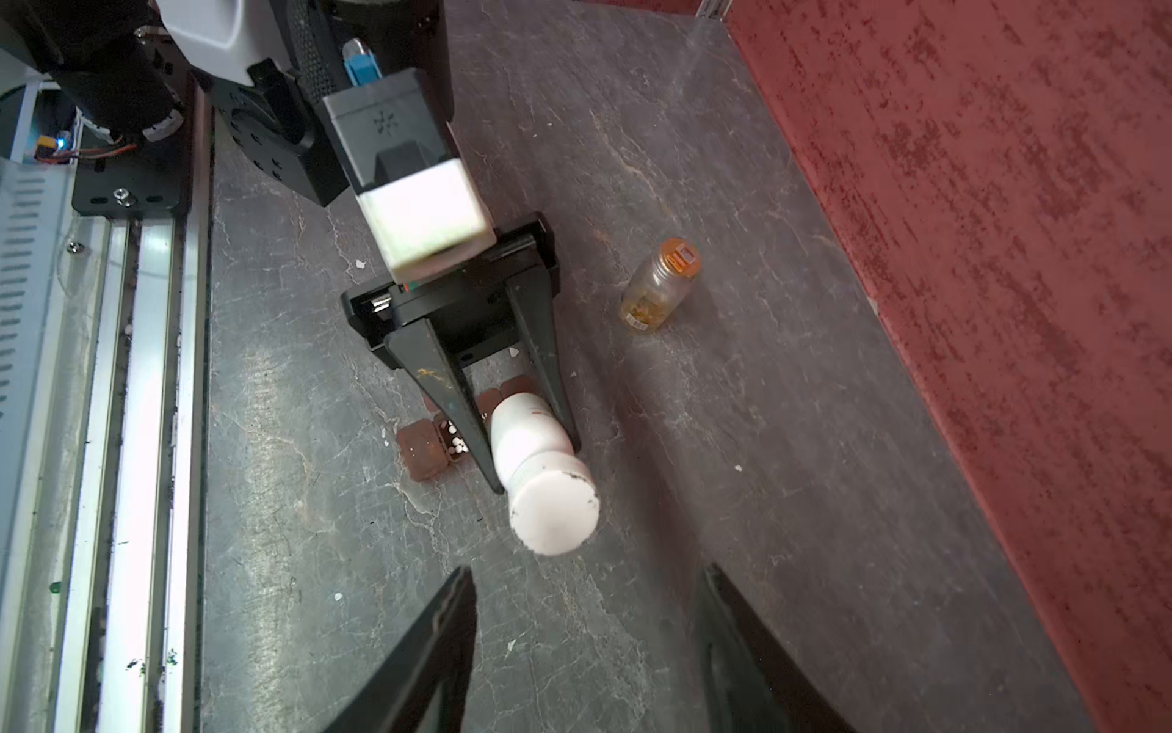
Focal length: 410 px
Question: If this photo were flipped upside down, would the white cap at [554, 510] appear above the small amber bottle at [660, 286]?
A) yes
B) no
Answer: A

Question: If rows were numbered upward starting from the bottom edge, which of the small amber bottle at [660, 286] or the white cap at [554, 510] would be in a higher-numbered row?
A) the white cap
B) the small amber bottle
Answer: B

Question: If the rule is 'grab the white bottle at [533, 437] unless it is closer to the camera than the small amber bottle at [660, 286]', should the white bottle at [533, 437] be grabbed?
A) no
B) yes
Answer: A

